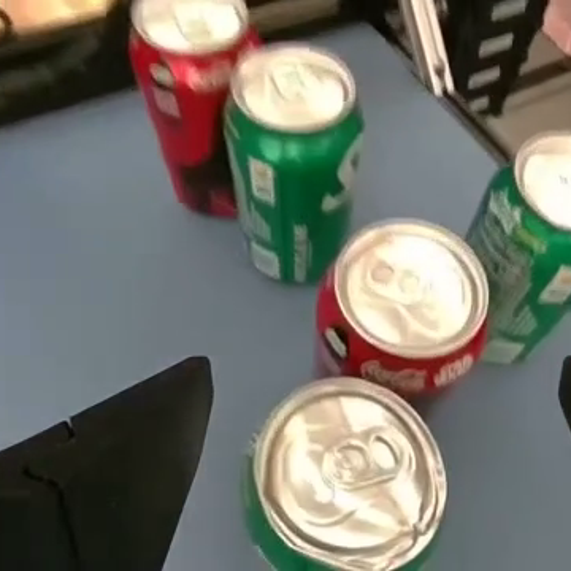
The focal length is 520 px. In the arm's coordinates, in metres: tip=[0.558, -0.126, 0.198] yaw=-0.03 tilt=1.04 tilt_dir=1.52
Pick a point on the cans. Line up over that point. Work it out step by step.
Cans: at (406, 325)
Going straight down, the gripper lands at: (370, 460)
Error right in the image ≈ 0.014 m
Error up in the image ≈ 0.046 m
Image right, in the arm's axes = (cos(yaw), sin(yaw)) = (cos(-0.03), sin(-0.03)) = (1.000, -0.030)
Image up, in the arm's axes = (-sin(yaw), cos(yaw)) = (0.030, 1.000)
Move = error right · image right + error up · image up = 0.014 · (1.000, -0.030) + 0.046 · (0.030, 1.000) = (0.015, 0.046) m
New position = tip + move = (0.558, -0.126) + (0.015, 0.046) = (0.573, -0.080) m
Distance to move = √(0.015² + 0.046²) = 0.048 m
Already lined up (within 0.02 m)? 0.048 ≥ 0.02, so no
